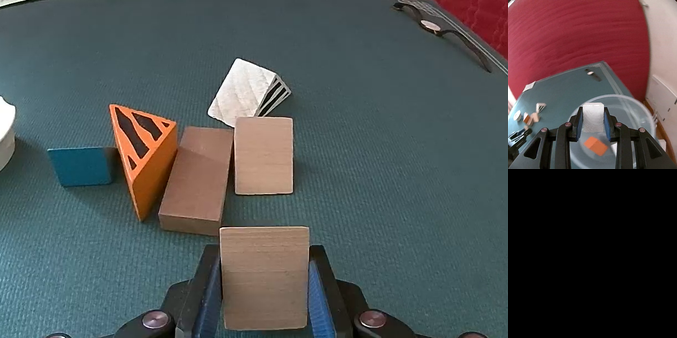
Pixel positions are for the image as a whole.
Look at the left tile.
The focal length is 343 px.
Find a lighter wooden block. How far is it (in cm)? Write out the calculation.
Position in the image: (264, 154)
Endpoints: (263, 117), (263, 195)
Size in pixels = 195 - 117 = 78 px
Physical size ≈ 3.9 cm
Depth = focal length × physical size / size in pixels = 343 × 3.9 / 78 = 17.2 cm
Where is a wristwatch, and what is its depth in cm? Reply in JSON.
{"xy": [434, 27], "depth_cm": 39.5}
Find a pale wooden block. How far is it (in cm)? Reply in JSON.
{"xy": [264, 277], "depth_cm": 10.8}
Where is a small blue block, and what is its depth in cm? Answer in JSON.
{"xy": [82, 165], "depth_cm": 14.7}
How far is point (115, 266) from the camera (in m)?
0.13
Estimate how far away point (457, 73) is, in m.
0.32
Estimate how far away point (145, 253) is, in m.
0.14
